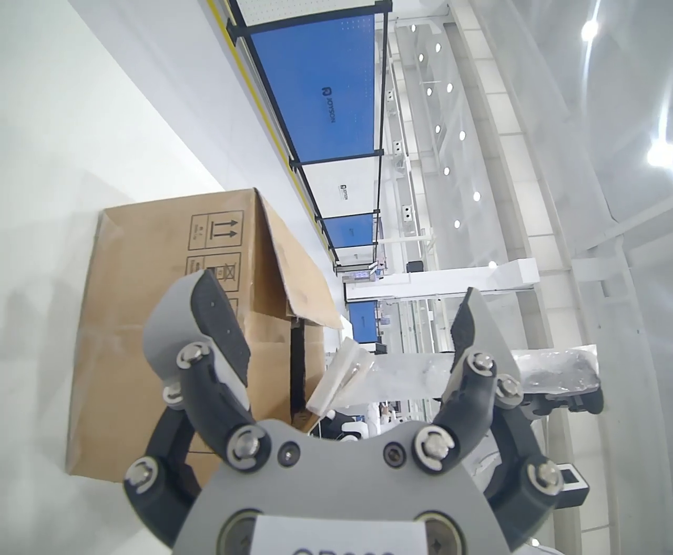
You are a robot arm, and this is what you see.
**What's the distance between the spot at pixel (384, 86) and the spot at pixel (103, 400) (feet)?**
9 feet

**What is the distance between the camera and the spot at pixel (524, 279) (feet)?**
22 feet

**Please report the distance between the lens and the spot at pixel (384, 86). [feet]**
8 feet

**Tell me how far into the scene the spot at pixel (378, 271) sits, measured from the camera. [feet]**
26 feet

